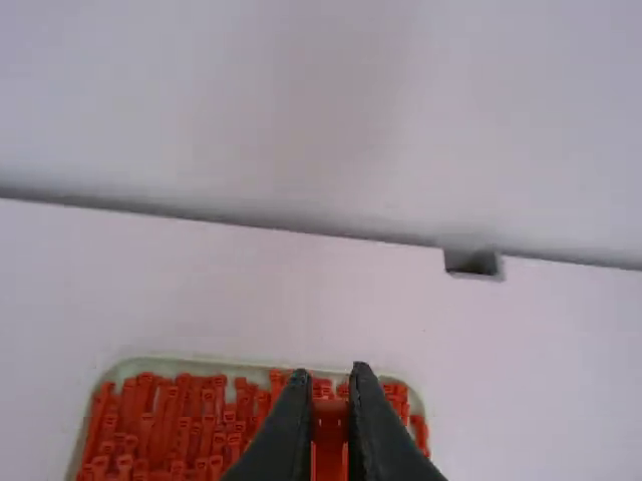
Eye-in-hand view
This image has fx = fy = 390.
depth of the spot at pixel (202, 159) (cm)	32.9
the spot at pixel (624, 331) depth (cm)	40.9
estimated depth of the spot at pixel (446, 333) (cm)	37.3
distance camera to the spot at pixel (553, 195) (cm)	35.5
camera depth of the spot at pixel (543, 243) (cm)	43.0
